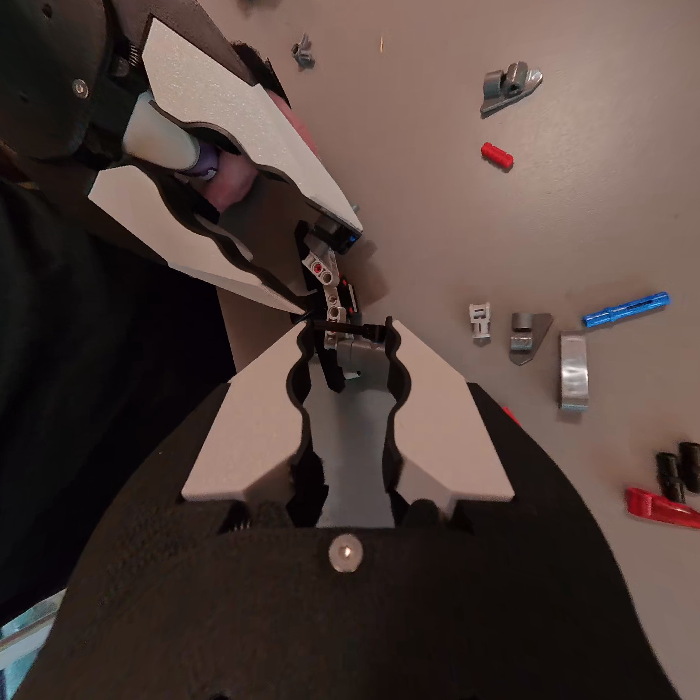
What's the as-the-crow-flies distance from the spot at [530, 323] to the black axle seen at [342, 326]? Answer in meters. Answer in JSON.
Answer:
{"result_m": 0.082}
What's the as-the-crow-flies distance from the spot at [385, 680] to the spot at [5, 478]? Answer in meters. Answer in JSON.
Answer:
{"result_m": 0.249}
What's the as-the-crow-flies distance from the spot at [579, 397] to the spot at [158, 44]? Answer in meters. Answer in JSON.
Answer:
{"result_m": 0.202}
What's the as-the-crow-flies distance from the spot at [533, 300] to the spot at [177, 343]? Answer in meters. Answer in JSON.
Answer:
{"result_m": 0.249}
Who's closer to the camera, the spot at [579, 397] or the black axle seen at [342, 326]? Answer in JSON.
Answer:
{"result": "spot at [579, 397]"}
Is it more than 0.5 metres from the camera to the spot at [177, 343]? Answer in JSON.
Answer:
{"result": false}
